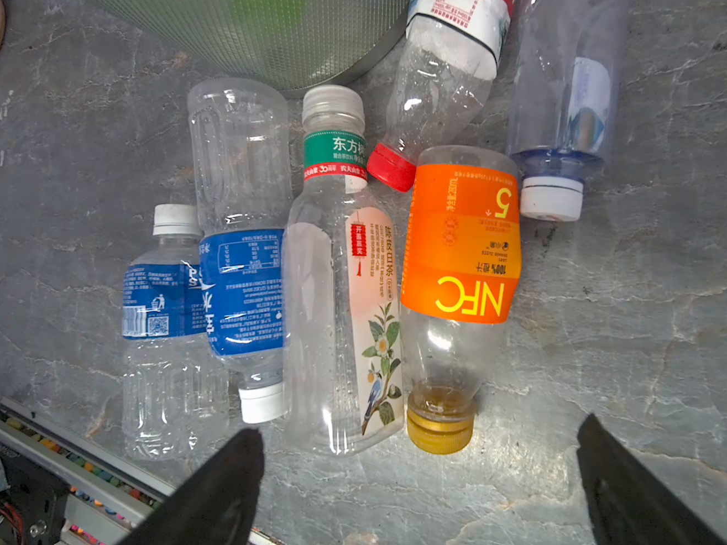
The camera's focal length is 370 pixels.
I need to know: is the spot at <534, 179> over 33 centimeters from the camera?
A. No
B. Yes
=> A.
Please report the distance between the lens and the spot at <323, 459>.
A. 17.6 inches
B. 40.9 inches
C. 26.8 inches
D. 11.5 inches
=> D.
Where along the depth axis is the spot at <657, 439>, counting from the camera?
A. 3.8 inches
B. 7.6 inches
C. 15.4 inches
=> B.
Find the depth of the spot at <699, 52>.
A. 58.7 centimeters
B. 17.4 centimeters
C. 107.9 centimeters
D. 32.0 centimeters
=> B.
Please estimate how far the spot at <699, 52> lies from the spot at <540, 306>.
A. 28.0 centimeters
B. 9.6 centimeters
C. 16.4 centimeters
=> C.
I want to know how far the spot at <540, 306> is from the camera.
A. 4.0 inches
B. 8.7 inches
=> B.
